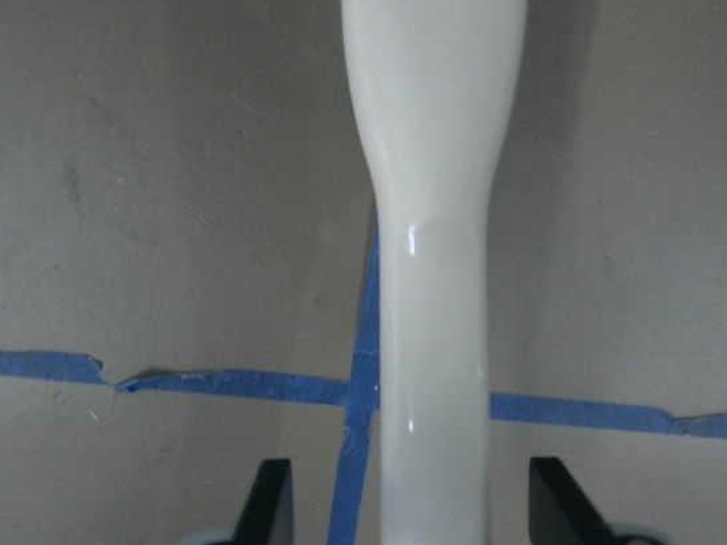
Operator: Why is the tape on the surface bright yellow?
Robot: It isn't yellow; the tape is blue.
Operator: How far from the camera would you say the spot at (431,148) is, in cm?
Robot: Approximately 12.4 centimeters.
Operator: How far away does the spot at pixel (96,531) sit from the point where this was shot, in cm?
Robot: Approximately 21.3 centimeters.
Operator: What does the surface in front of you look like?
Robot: It is a flat, greyish-brown surface with some scuffs and strips of tape stuck to it.
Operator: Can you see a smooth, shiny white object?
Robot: Yes, in the middle of the view.
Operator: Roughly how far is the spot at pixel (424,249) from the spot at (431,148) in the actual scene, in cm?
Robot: Approximately 2.1 centimeters.
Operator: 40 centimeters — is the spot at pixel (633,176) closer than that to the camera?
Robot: Yes.
